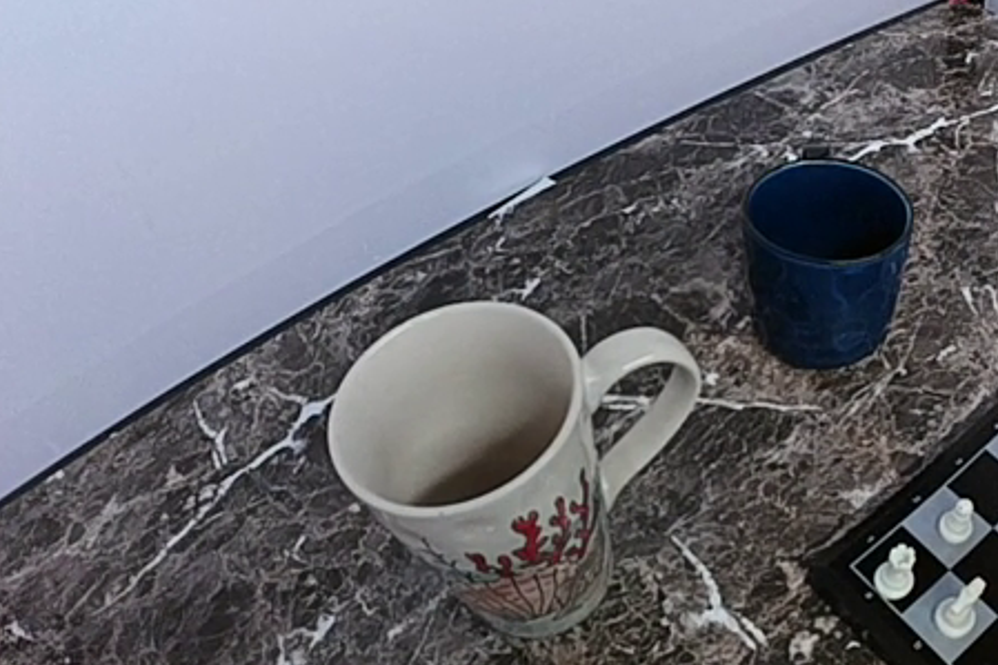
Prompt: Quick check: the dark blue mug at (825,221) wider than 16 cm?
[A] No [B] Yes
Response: A

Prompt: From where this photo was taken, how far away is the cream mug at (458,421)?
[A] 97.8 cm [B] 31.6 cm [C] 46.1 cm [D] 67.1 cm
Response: B

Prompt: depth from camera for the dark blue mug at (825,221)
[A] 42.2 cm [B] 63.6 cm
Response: A

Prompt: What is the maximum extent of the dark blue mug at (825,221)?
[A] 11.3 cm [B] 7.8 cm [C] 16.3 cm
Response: A

